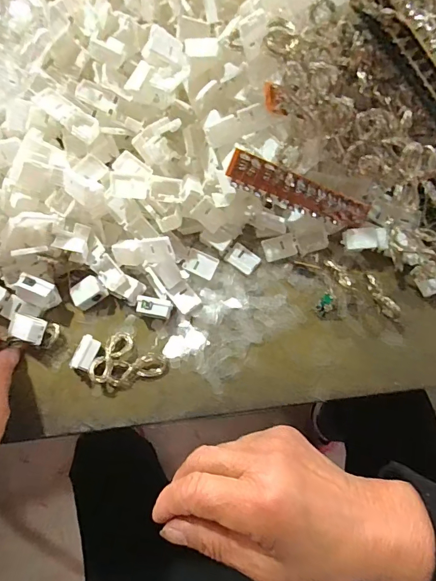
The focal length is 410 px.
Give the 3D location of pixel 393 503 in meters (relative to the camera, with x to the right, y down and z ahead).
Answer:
(0.097, 0.118, 0.222)

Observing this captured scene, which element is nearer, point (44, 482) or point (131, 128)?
point (131, 128)

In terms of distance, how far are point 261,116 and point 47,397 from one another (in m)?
0.278

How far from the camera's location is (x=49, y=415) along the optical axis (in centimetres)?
31.4

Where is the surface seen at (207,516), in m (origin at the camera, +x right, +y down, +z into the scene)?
(-0.005, 0.114, 0.202)

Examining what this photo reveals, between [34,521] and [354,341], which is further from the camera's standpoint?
[34,521]

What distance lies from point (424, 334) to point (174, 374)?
208 mm

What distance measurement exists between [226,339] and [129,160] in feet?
0.537

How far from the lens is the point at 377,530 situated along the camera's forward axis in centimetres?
20.7

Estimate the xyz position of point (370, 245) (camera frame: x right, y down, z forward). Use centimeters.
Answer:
(12.7, -3.8, 34.0)

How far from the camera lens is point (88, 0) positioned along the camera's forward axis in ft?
1.073

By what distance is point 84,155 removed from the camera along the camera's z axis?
33.3 cm

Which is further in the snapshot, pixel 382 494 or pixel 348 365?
pixel 348 365

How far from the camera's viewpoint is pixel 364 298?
1.125ft

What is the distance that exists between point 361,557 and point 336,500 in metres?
0.027

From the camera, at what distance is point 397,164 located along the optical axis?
31.0cm

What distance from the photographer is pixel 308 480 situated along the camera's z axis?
210 millimetres

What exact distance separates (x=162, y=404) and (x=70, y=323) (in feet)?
0.337

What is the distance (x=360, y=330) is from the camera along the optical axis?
0.335 meters

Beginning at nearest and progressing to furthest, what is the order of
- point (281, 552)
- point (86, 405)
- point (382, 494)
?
point (281, 552), point (382, 494), point (86, 405)

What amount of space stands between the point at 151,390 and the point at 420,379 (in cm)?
21.7

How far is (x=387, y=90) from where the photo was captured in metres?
0.335

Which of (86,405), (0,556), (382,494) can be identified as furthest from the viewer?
(0,556)
